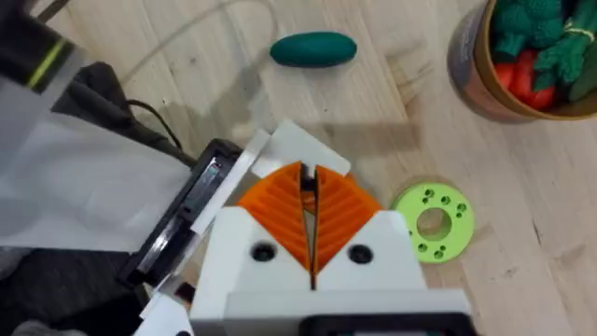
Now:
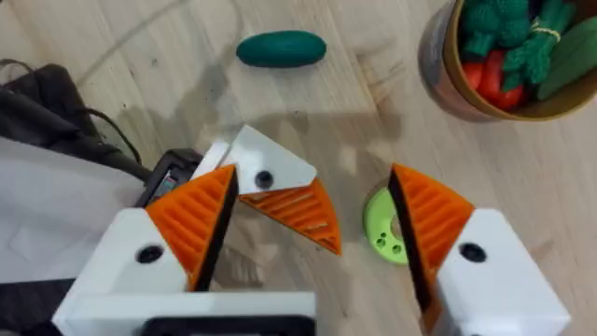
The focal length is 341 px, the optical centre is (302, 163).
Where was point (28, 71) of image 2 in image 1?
[80, 68]
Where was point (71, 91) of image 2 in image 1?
[116, 87]
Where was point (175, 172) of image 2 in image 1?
[220, 159]
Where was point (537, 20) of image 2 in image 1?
[570, 20]
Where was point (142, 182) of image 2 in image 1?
[188, 167]
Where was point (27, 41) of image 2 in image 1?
[78, 42]
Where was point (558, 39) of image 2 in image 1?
[592, 39]
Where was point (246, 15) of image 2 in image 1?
[280, 18]
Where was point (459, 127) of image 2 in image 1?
[488, 128]
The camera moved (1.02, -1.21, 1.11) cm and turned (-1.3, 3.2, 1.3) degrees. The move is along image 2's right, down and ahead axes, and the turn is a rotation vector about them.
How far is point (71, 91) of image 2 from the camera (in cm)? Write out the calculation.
Same point in image 1: (116, 87)
Lens distortion: small
Without the rotation = (116, 87) rotated by (1.3, -3.2, -1.3) degrees = (88, 81)
Shift in x = 88 - 71 = 17 px
Pixels from centre = 88 - 302 = -214 px
Depth = (focal length * move right - pixels from centre * move ahead) / shift = (341 * 1.02 - (-214) * 1.11) / 17 = (347.82 - (-237.54)) / 17 = 585.36 / 17 = 34.4 cm
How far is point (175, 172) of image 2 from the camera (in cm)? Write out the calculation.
Same point in image 1: (220, 159)
Lens distortion: small
Without the rotation = (220, 159) rotated by (1.3, -3.2, -1.3) degrees = (199, 153)
Shift in x = 199 - 175 = 24 px
Pixels from centre = 199 - 302 = -103 px
Depth = (focal length * move right - pixels from centre * move ahead) / shift = (341 * 1.02 - (-103) * 1.11) / 24 = (347.82 - (-114.33)) / 24 = 462.15 / 24 = 19.3 cm
